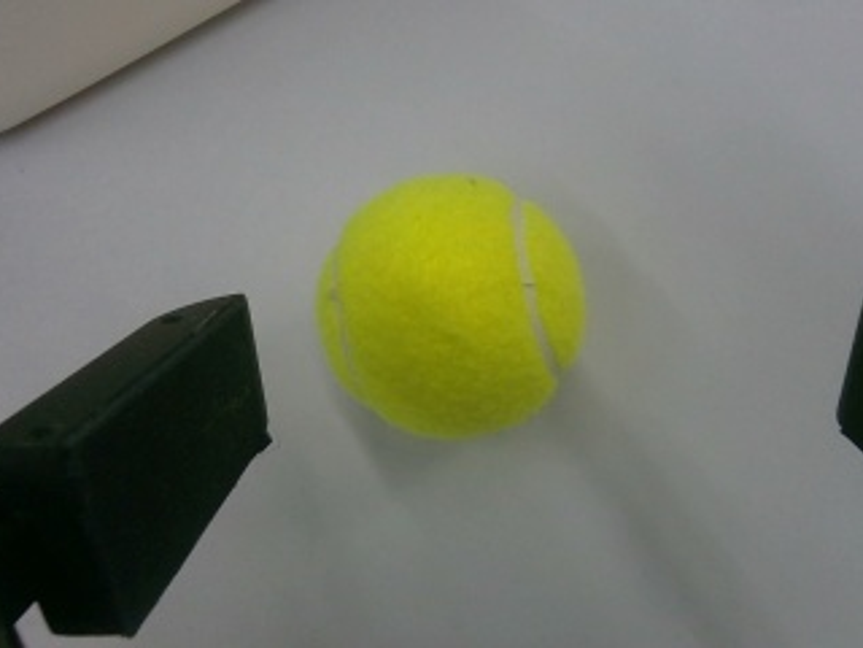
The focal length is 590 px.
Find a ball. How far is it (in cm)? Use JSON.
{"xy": [451, 306], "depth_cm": 12.6}
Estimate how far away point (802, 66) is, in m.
0.219
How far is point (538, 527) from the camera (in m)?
0.167
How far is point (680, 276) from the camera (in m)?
0.191
